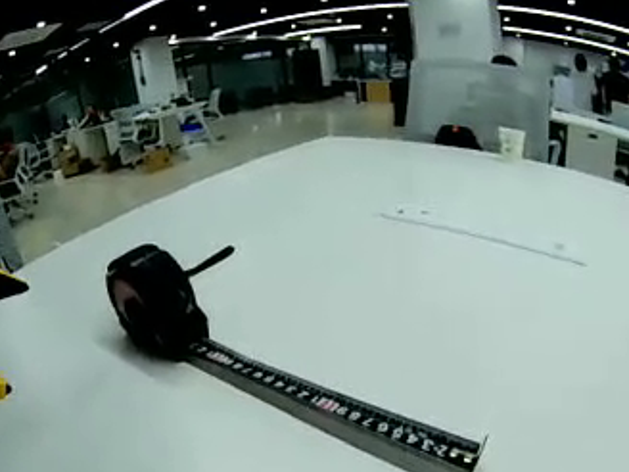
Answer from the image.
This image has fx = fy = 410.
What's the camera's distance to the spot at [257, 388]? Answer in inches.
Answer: 10.3 in
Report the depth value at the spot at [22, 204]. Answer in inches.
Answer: 147.9 in
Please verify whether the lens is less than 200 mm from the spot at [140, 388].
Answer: nope
